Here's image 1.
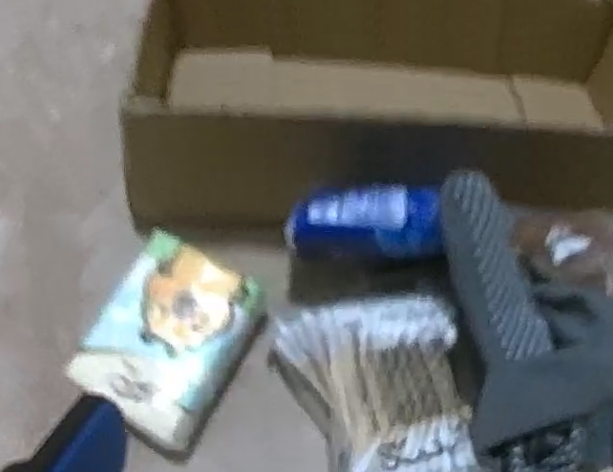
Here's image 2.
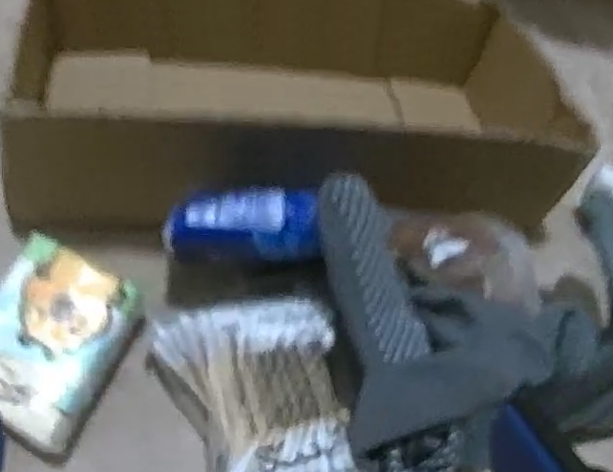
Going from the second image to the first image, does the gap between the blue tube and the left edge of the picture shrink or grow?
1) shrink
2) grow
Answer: 2
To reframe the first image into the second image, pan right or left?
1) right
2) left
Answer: 1
